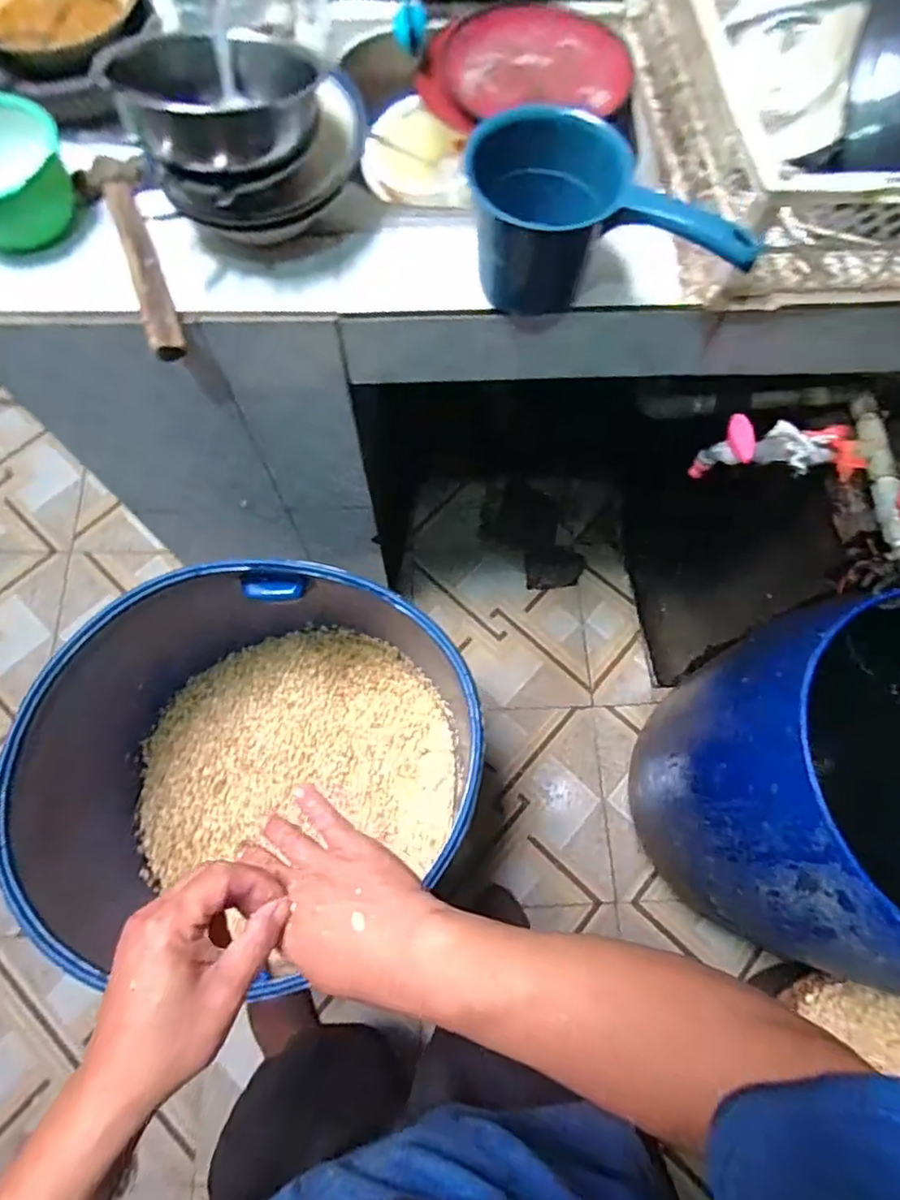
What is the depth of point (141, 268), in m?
0.602
